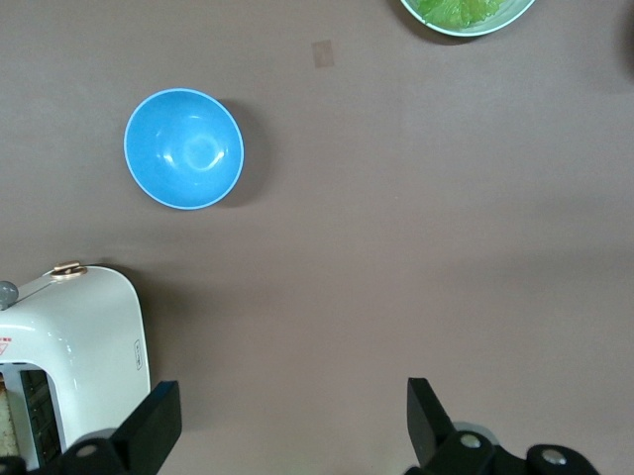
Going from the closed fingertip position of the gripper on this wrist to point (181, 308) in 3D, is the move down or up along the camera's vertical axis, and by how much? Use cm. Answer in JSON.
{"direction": "down", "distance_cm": 3.1}

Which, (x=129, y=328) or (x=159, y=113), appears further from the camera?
(x=129, y=328)

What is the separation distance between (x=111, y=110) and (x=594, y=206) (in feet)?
2.12

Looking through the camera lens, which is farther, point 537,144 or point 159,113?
point 537,144

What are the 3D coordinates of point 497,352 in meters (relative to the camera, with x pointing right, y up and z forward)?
(0.264, -0.165, 0.567)

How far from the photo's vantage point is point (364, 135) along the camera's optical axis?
0.49 meters

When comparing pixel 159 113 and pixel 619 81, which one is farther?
pixel 619 81

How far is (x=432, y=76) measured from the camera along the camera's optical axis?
476 millimetres

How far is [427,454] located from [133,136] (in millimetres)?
442

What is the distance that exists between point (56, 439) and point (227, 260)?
27.5cm

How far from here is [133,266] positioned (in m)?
0.52

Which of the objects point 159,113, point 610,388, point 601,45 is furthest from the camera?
point 610,388

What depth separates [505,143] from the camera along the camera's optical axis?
497mm

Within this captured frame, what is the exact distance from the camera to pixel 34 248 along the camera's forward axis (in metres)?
0.51

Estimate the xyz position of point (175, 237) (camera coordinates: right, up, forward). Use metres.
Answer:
(-0.193, 0.005, 0.512)

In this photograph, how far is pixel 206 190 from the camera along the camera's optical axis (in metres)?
0.47

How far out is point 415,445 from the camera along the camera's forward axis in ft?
0.45

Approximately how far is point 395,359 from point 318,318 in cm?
13.2

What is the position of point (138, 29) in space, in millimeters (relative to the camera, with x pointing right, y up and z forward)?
(-217, 254, 453)

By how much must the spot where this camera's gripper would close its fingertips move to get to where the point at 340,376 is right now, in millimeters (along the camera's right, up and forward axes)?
(40, -137, 403)

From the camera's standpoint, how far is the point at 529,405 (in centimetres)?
59.0

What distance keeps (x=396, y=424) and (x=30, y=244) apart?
0.58 m

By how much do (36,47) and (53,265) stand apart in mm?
271

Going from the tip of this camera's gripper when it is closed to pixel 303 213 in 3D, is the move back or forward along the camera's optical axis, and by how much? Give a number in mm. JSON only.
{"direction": "forward", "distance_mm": 346}

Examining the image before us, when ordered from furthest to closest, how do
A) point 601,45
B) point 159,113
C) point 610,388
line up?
1. point 610,388
2. point 601,45
3. point 159,113

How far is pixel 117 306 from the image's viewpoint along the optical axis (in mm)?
469

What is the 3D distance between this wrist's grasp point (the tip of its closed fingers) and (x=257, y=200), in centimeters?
36.7
